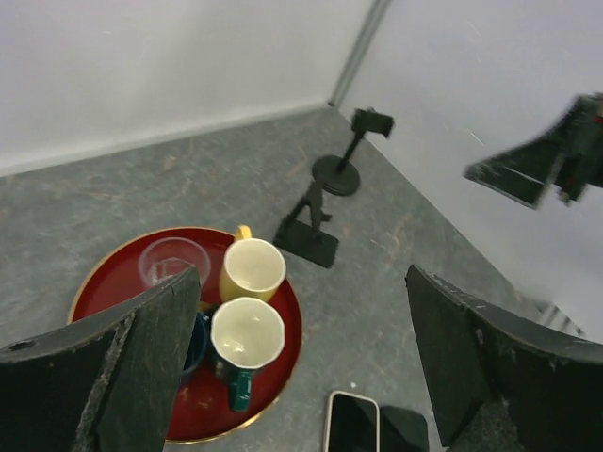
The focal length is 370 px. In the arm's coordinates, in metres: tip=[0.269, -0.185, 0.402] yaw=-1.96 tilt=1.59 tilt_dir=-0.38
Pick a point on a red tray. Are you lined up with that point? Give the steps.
Red tray: at (202, 416)
Where the gripper would land, going straight down: (205, 450)
Gap right in the picture ≈ -0.011 m
Gap up in the picture ≈ 0.034 m
Picture right, in the arm's axes = (cos(yaw), sin(yaw)) = (cos(-1.96), sin(-1.96)) = (-0.379, -0.925)
Picture up, in the arm's axes = (-sin(yaw), cos(yaw)) = (0.925, -0.379)
Move = gap right × picture right + gap up × picture up = -0.011 × (-0.379, -0.925) + 0.034 × (0.925, -0.379) = (0.036, -0.003) m
New position = tip + move = (0.269, -0.185) + (0.036, -0.003) = (0.305, -0.188) m
Distance to move = √(0.036² + (-0.003)²) = 0.036 m
Lined up (within 0.02 m)? 0.036 ≥ 0.02, so no
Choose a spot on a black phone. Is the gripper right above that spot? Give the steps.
Black phone: at (352, 414)
Where the gripper would land, going straight down: (205, 450)
Gap right in the picture ≈ 0.189 m
Gap up in the picture ≈ 0.050 m
Picture right, in the arm's axes = (cos(yaw), sin(yaw)) = (cos(-1.96), sin(-1.96)) = (-0.379, -0.925)
Picture up, in the arm's axes = (-sin(yaw), cos(yaw)) = (0.925, -0.379)
Move = gap right × picture right + gap up × picture up = 0.189 × (-0.379, -0.925) + 0.050 × (0.925, -0.379) = (-0.025, -0.194) m
New position = tip + move = (0.269, -0.185) + (-0.025, -0.194) = (0.244, -0.379) m
Distance to move = √((-0.025)² + (-0.194)²) = 0.196 m
Lined up (within 0.02 m)? 0.196 ≥ 0.02, so no
